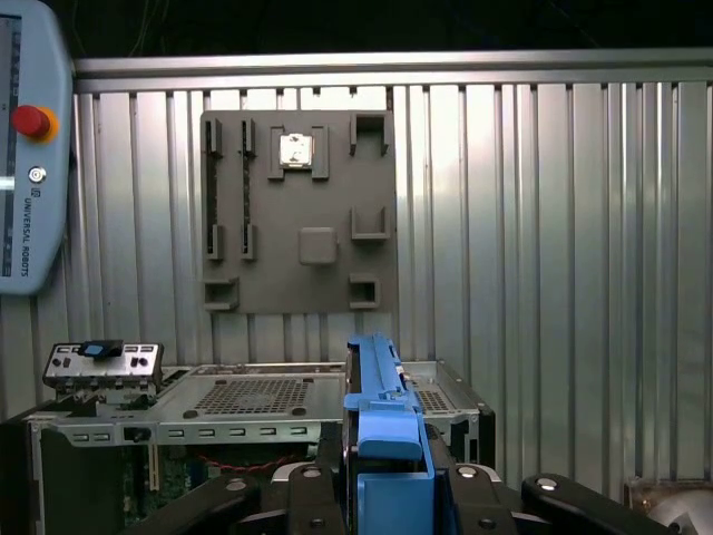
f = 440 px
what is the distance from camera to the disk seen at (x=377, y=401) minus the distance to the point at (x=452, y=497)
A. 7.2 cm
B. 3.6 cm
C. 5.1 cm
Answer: B. 3.6 cm
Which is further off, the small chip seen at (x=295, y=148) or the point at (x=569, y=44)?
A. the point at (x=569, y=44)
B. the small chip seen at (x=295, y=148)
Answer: A. the point at (x=569, y=44)
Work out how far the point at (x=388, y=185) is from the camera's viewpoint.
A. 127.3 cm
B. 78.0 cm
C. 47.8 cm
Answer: C. 47.8 cm
